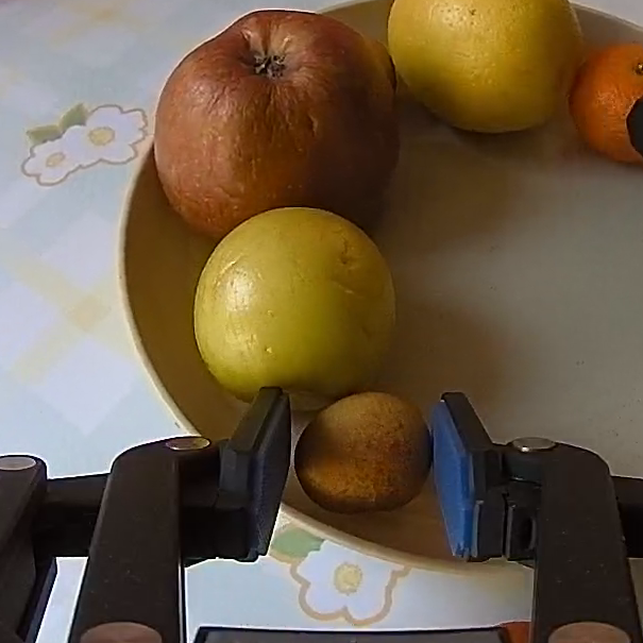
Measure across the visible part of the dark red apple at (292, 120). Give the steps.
Actual span ≈ 6.2 cm
Opposite edges: (154, 128), (397, 115)
Span in the image = sqrt((397 - 154)^2 + (128 - 115)^2) = 243 px
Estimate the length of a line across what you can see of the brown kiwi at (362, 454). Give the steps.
Actual span ≈ 2.3 cm
Opposite edges: (362, 393), (362, 511)
Span in the image = 511 - 393 = 118 px
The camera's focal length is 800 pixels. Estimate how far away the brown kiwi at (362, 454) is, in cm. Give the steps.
Depth = focal length * actual span / span in the image = 800 * 2.3 / 118 = 15.6 cm
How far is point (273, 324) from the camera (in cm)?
16.0
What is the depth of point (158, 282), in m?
0.193
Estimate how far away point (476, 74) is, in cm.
21.8
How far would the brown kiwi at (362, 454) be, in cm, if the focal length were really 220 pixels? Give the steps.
Depth = focal length * actual span / span in the image = 220 * 2.3 / 118 = 4.3 cm
